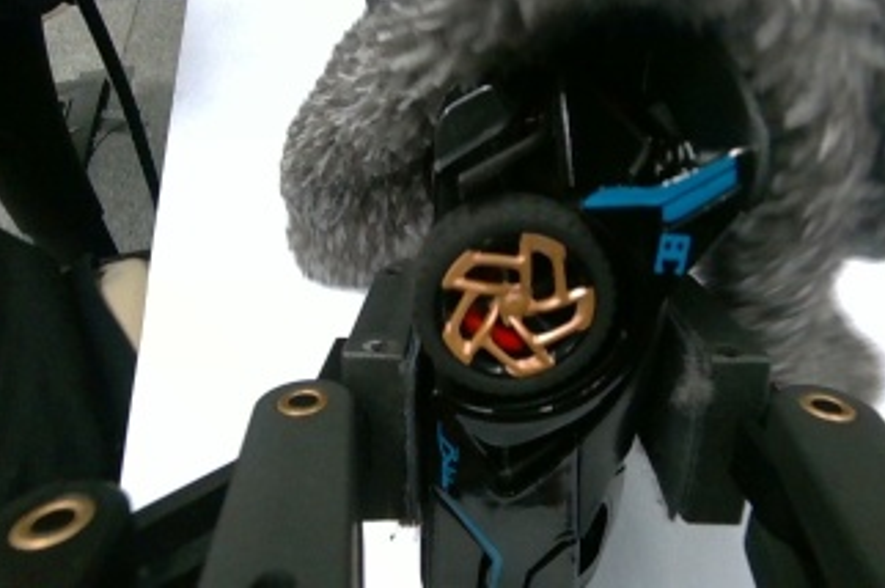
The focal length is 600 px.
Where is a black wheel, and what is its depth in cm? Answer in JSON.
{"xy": [515, 278], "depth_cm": 7.5}
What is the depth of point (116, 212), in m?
1.114
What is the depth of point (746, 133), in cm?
7.0
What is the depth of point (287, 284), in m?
0.221
